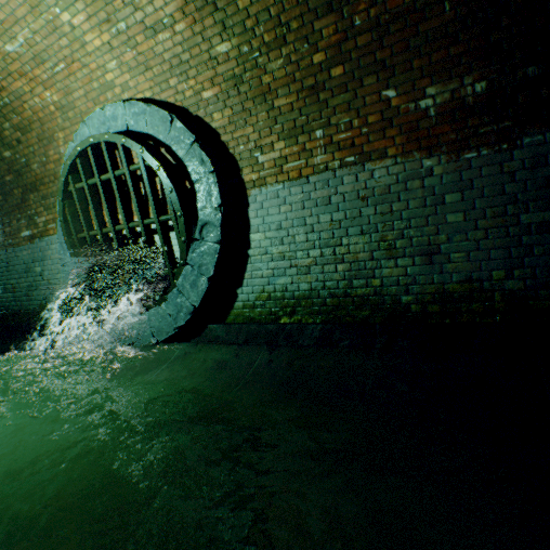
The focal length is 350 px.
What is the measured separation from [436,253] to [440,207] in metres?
0.44

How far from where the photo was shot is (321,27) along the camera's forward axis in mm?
3434

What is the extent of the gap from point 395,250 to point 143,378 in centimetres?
318

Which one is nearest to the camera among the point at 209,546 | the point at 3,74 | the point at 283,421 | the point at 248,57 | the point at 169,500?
the point at 209,546

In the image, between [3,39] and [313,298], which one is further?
[3,39]

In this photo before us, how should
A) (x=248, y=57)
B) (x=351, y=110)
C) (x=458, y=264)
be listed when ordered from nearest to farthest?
(x=458, y=264), (x=351, y=110), (x=248, y=57)

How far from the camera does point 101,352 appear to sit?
16.8 ft

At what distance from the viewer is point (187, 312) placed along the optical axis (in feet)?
14.6

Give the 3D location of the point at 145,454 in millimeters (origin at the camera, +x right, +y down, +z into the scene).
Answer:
(-978, 1350, 2643)

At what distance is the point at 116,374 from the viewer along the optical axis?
14.4ft

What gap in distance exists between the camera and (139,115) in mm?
4509

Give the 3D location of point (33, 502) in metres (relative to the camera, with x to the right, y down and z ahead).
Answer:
(-1.47, 1.38, 2.13)

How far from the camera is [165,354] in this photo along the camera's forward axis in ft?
14.8

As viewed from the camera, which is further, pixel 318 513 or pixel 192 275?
pixel 192 275

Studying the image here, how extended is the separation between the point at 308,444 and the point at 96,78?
5.21 m

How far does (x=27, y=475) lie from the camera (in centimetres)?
245

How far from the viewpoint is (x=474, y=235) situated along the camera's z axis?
10.3 ft

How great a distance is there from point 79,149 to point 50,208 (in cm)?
219

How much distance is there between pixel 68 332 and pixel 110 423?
11.4 feet

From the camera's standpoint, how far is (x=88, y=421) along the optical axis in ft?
11.1

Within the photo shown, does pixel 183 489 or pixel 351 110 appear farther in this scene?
pixel 351 110

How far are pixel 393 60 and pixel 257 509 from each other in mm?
3828

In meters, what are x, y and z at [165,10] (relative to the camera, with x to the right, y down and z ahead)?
(-1.23, -2.98, 3.79)
